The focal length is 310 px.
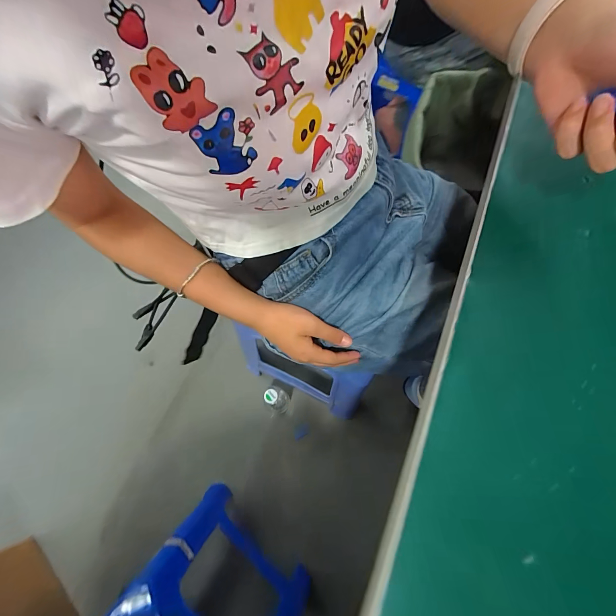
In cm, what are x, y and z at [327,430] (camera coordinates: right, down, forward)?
(5.9, 37.3, 92.6)

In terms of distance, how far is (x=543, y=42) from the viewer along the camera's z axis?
218 millimetres

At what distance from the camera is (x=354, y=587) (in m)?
0.77

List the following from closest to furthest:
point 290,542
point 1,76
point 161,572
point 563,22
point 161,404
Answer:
point 1,76 → point 563,22 → point 161,572 → point 290,542 → point 161,404

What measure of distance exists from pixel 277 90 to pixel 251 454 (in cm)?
92.1

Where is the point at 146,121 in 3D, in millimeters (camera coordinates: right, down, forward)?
(-82, -94, 154)

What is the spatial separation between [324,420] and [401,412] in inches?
8.96

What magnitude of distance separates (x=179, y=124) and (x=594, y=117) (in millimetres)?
259

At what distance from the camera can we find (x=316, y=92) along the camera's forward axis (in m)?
0.21

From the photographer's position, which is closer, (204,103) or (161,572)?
(204,103)

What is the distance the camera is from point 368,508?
0.86 metres

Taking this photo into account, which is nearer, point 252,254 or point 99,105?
point 99,105

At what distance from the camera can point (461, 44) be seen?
0.71 metres

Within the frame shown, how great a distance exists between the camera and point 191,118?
16.4 centimetres

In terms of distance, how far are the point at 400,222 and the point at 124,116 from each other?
12.28 inches

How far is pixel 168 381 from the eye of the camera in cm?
95.4

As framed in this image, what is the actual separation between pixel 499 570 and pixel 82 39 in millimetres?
595

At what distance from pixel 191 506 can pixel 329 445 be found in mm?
405

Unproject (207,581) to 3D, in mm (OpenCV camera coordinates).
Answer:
(-229, 620, 693)

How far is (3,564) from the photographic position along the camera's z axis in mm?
732

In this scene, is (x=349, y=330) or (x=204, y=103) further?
(x=349, y=330)

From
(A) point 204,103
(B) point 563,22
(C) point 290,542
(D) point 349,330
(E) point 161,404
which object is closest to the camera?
(A) point 204,103

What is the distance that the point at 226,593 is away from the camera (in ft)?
2.34
